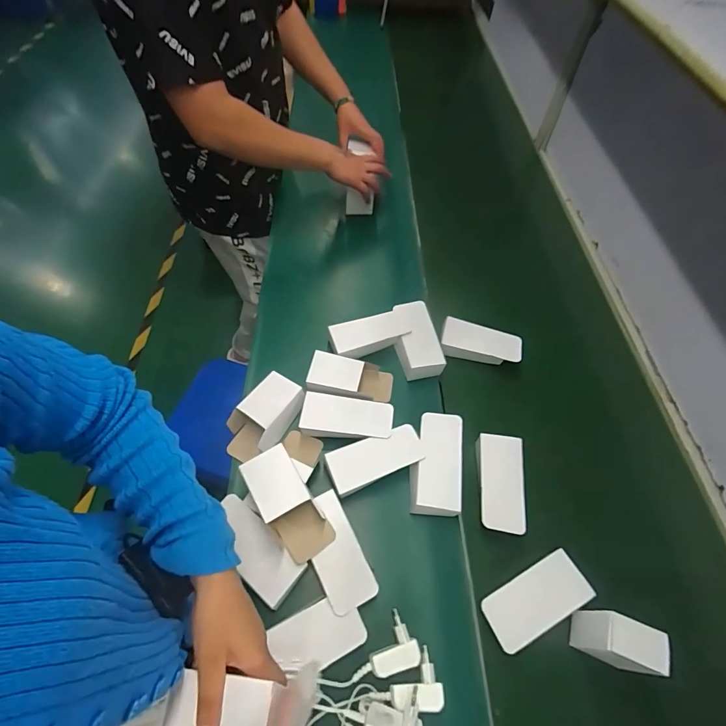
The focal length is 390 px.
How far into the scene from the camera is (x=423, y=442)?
60.2 centimetres

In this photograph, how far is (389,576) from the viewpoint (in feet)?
1.802

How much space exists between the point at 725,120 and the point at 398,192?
632 mm

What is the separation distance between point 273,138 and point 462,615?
31.71 inches

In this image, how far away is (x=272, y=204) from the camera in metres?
0.951

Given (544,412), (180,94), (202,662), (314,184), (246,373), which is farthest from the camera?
(246,373)

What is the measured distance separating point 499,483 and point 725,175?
80.9 centimetres

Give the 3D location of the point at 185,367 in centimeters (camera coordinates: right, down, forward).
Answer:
(-93.8, 2.6, 207.3)

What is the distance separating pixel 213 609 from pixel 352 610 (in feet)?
0.669

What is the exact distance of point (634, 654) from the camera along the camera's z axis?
0.441 meters

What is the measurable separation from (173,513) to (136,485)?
1.60 inches

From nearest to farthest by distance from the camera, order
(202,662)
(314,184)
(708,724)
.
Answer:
(202,662) → (708,724) → (314,184)

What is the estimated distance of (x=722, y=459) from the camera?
41.87 inches

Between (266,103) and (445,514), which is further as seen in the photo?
(266,103)

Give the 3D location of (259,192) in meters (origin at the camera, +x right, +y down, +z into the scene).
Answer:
(-0.245, -0.405, 0.936)

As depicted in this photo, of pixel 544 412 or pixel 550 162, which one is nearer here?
pixel 544 412

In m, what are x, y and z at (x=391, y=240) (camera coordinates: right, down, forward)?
(0.070, -0.296, 0.948)

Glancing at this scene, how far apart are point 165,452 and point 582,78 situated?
1262 millimetres

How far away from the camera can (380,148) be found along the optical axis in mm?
917

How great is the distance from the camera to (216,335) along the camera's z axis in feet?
6.746

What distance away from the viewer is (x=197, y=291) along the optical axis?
2009 millimetres

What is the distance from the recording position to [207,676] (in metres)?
0.318

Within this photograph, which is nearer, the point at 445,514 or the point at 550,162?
the point at 445,514
